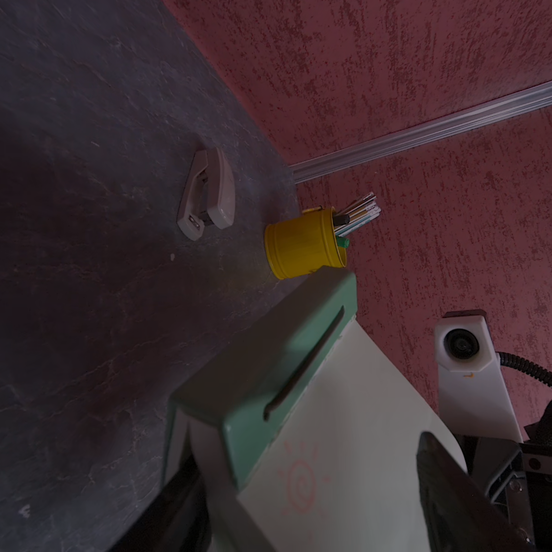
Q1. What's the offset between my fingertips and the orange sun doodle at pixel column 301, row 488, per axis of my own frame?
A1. 0.2in left, 0.1in down and 0.4in back to get there.

